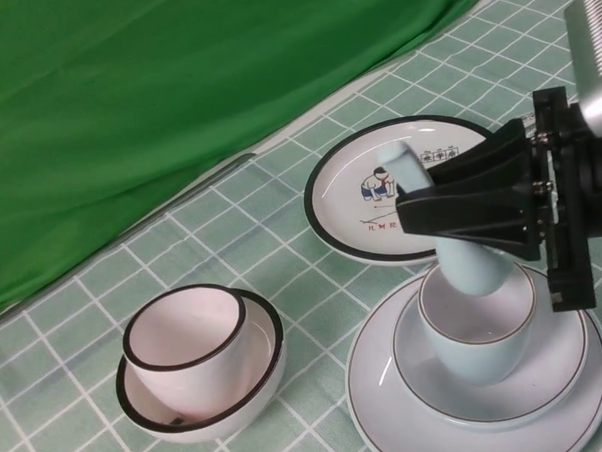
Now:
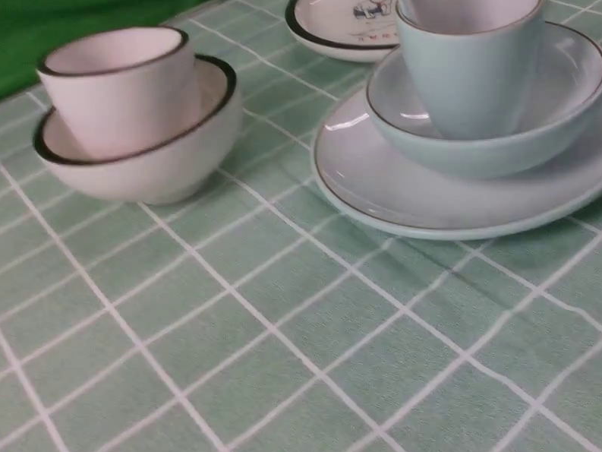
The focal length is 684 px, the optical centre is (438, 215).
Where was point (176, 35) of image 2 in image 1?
[234, 303]
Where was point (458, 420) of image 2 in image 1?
out of view
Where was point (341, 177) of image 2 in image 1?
[372, 415]
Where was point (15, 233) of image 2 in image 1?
[96, 451]
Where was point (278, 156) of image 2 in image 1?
[313, 371]
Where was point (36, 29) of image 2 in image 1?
[78, 216]
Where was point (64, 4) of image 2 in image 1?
[102, 192]
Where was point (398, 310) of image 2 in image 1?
out of view
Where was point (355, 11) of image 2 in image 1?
[363, 189]
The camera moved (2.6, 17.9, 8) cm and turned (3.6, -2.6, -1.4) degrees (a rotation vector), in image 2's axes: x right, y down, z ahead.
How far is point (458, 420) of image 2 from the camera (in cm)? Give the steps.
Match in image 1: out of view, so can't triangulate
Depth ≈ 26.2 cm
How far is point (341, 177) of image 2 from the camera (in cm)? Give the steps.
Match in image 1: (372, 415)
Lens distortion: small
Corrected for the turn = (372, 415) rotated by (-3.6, 2.6, 1.4) degrees = (397, 460)
Shift in y = 460 - 177 = 283 px
Pixels from centre = 460 - 215 = 245 px
Depth = (focal length × move down - pixels from centre × move ahead) / shift = (684 × 17.9 - 245 × 8) / 283 = (12243.6 - 1960) / 283 = 10283.6 / 283 = 36.3 cm
